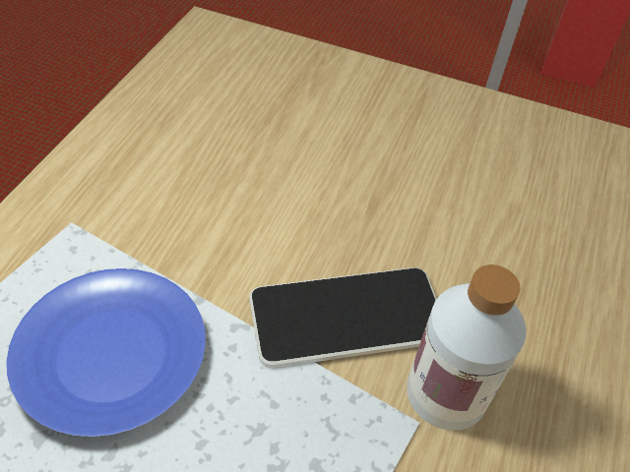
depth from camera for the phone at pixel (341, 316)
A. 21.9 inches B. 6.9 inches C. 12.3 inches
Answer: A
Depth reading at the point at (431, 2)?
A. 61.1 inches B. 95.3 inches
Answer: B
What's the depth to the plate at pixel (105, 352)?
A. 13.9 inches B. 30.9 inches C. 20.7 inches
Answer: C
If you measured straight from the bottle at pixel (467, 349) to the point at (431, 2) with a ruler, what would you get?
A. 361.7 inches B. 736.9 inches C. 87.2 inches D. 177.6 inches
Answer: C
